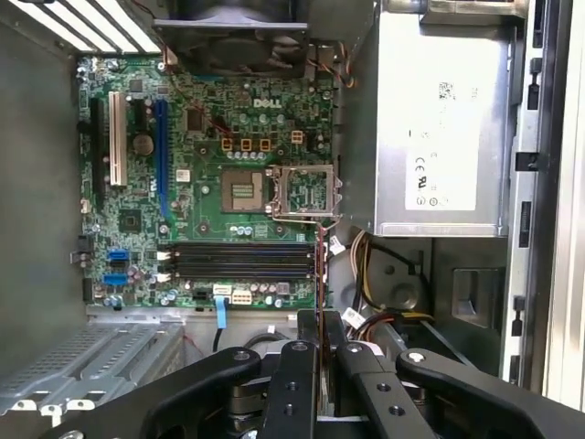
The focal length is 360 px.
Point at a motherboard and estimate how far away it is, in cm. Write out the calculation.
Location: (207, 177)
Opposite edges: (83, 181), (335, 189)
Size in pixels = √((335 - 83)² + (189 - 181)²) = 252 px
Actual size ≈ 24.3 cm
Distance = focal length · actual size / size in pixels = 360 · 24.3 / 252 = 34.7 cm
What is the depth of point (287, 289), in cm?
35.4
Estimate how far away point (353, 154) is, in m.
0.289
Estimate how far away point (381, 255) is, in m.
0.370
